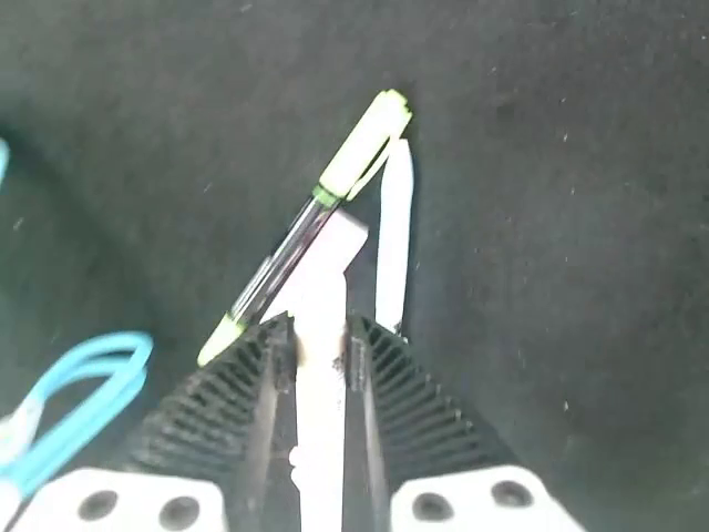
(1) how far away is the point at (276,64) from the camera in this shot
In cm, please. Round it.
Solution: About 19 cm
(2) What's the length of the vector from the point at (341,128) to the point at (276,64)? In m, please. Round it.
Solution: About 0.03 m
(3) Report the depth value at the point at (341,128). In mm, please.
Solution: About 194 mm
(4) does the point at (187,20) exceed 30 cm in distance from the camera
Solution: No
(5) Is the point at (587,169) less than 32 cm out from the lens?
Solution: Yes
